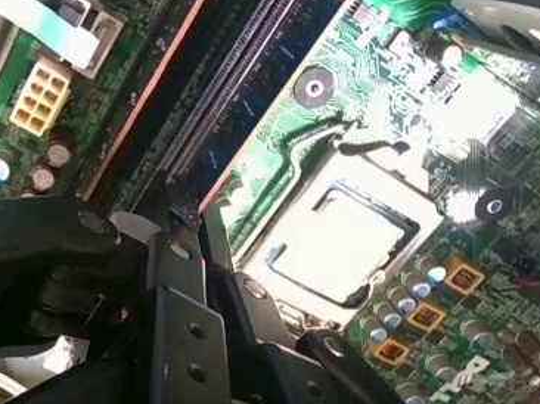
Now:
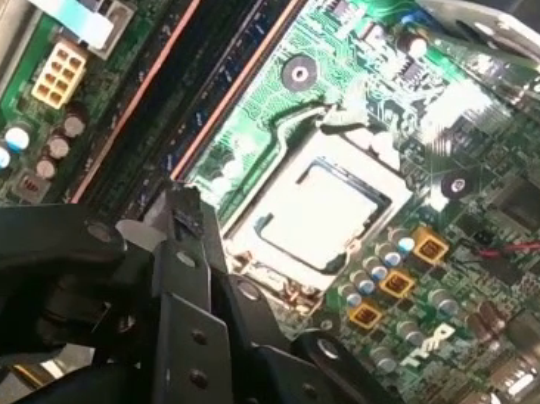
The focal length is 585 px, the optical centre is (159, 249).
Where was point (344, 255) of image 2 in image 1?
[367, 287]
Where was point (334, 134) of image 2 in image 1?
[354, 155]
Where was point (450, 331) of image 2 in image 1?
[484, 363]
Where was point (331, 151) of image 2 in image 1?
[351, 173]
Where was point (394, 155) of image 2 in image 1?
[423, 176]
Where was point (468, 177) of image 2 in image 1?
[506, 197]
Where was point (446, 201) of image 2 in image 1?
[481, 224]
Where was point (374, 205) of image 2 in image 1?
[400, 232]
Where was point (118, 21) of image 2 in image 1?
[106, 34]
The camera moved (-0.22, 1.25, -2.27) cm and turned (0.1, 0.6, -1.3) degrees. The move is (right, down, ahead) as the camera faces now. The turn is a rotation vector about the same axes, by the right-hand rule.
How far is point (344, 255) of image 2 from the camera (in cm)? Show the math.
Same point in image 1: (367, 287)
Lens distortion: small
With the camera's turn undone = (367, 287) rotated by (-0.1, -0.6, 1.3) degrees = (359, 293)
Disparity in y = 293 - 255 = 38 px
Pixels from centre = 293 - 249 = 44 px
Depth = (focal length * move down - pixels from centre * move ahead) / disparity = (585 * 1.25 - 44 * (-2.27)) / 38 = (731.25 - (-99.88)) / 38 = 831.13 / 38 = 21.9 cm
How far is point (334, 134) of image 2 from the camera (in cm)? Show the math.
Same point in image 1: (354, 155)
Lens distortion: small
With the camera's turn undone = (354, 155) rotated by (-0.1, -0.6, 1.3) degrees = (349, 161)
Disparity in y = 161 - 134 = 27 px
Pixels from centre = 161 - 249 = -88 px
Depth = (focal length * move down - pixels from centre * move ahead) / disparity = (585 * 1.25 - (-88) * (-2.27)) / 27 = (731.25 - 199.76) / 27 = 531.49 / 27 = 19.7 cm
